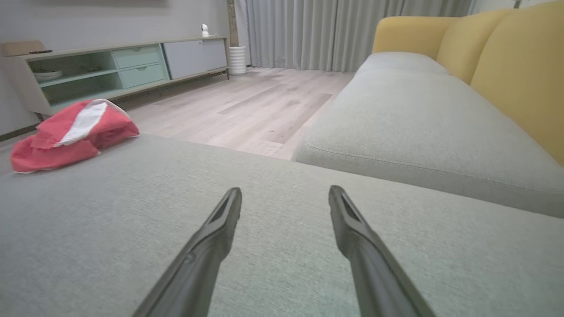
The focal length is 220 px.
Question: Let me know the depth of the point at (139, 94). (Unit: feet) A rough figure will do. Return JSON.
Answer: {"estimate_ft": 7}

Question: What is the Euclidean distance between the point at (139, 94) and the point at (280, 70)? (Unit: feet) A rough figure will do. Return JSON.
Answer: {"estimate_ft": 7}

Question: Need depth of the point at (108, 59) from the camera. (Unit: feet) A rough figure will do. Return JSON.
Answer: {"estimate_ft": 5}

Question: Need the camera-distance difference: the point at (329, 78) minus the point at (481, 266). (Unit: feet) A rough figure will do. Return JSON.
Answer: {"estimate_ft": 9}

Question: nearer the camera? the point at (280, 70) or the point at (456, 155)
Return JSON.
Answer: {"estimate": "point at (456, 155)"}

Question: How far would I have to move to get from the point at (481, 266) to the point at (122, 252) in a straight line? (Unit: feet) A rough figure will do. Return JSON.
Answer: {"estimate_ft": 1}

